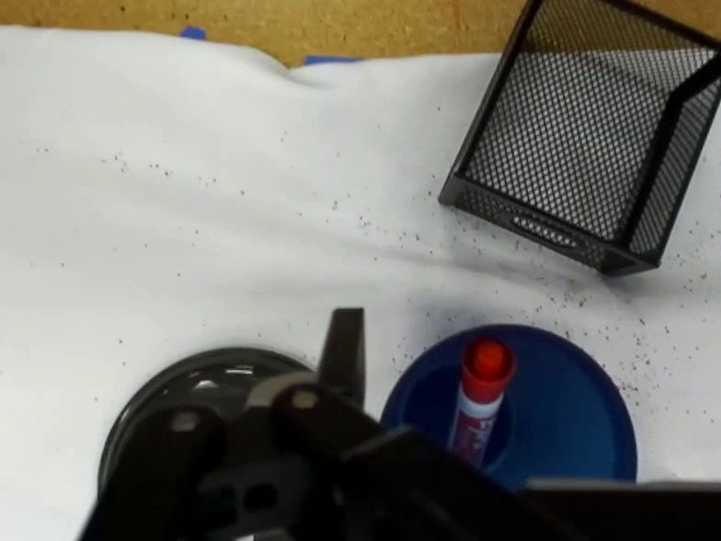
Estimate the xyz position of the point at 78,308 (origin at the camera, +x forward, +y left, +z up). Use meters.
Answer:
(0.336, 0.133, -0.018)

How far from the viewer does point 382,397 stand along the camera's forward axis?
33.1 centimetres

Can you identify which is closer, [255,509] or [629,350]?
[255,509]

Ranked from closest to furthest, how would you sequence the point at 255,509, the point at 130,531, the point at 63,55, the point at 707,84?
the point at 130,531 < the point at 255,509 < the point at 707,84 < the point at 63,55

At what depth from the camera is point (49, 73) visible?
1.134ft

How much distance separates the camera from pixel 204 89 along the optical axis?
34.3cm

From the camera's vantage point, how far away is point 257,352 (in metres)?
0.330

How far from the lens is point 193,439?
10.6 cm

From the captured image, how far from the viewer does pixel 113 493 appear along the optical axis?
0.315ft

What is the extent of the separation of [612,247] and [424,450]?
0.706 ft

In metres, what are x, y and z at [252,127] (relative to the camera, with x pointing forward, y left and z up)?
(0.342, 0.053, 0.072)

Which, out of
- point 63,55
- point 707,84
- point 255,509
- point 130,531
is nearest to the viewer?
point 130,531

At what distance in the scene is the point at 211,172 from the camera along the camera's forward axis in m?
0.342

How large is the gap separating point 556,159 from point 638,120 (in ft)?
0.167

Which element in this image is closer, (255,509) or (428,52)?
(255,509)

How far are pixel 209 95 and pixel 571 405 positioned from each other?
0.227 metres

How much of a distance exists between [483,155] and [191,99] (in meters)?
0.149

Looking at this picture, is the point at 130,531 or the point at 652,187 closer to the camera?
the point at 130,531

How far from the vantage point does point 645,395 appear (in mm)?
328

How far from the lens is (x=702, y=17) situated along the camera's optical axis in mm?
358

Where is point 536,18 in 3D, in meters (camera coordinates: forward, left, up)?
(0.337, -0.091, 0.130)

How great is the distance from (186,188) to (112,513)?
265mm

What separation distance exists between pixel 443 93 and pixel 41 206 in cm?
20.4
